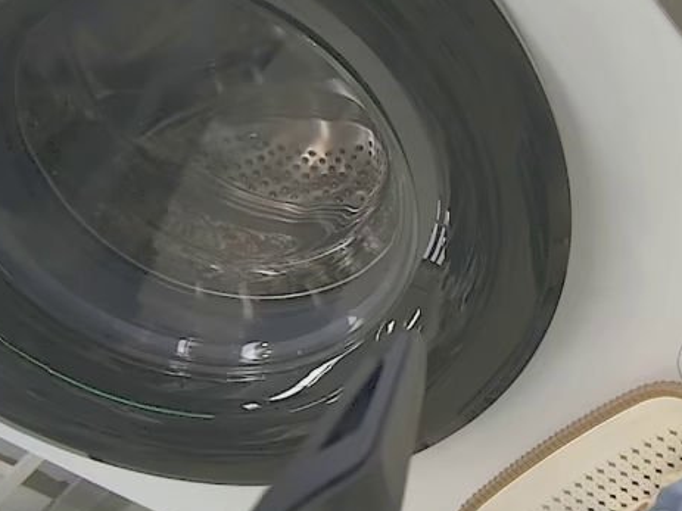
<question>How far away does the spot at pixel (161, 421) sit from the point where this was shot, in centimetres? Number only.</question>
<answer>57.9</answer>
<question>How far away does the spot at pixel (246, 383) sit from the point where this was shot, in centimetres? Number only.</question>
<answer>56.5</answer>
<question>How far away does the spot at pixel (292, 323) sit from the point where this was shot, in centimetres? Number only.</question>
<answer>57.1</answer>
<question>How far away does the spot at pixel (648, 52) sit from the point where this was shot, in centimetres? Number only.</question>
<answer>38.3</answer>
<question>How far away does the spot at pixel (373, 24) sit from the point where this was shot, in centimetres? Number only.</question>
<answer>36.9</answer>
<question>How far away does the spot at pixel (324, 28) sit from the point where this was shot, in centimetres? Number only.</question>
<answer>38.4</answer>
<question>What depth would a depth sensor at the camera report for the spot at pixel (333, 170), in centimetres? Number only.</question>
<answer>51.1</answer>
